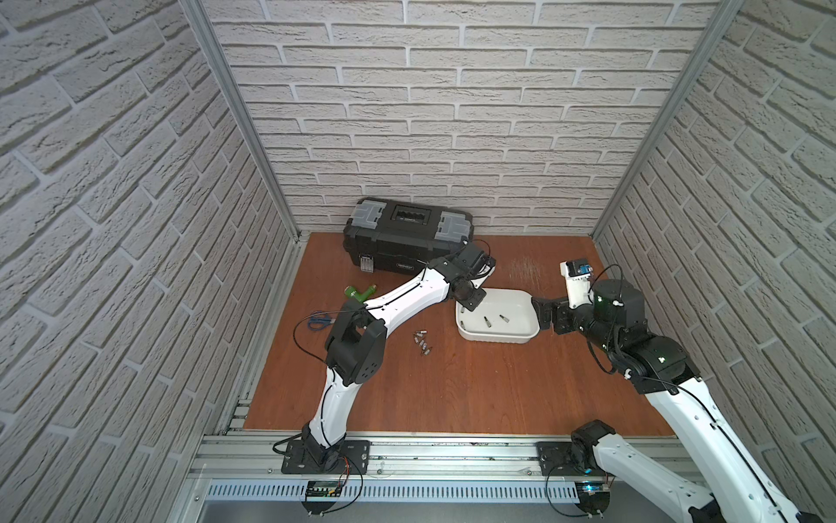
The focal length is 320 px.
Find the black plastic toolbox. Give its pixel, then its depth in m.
(412, 235), 0.982 m
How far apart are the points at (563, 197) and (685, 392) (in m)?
0.836
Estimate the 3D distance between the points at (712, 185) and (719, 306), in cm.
28.5
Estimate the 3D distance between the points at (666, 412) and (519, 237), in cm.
84.3
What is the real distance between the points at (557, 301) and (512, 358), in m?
0.364
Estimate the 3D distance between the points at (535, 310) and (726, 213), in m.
0.492
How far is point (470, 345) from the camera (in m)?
0.939
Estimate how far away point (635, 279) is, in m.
1.031
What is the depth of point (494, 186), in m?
1.098
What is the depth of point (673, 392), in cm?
43.0
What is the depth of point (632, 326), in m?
0.486
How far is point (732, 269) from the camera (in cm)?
70.0
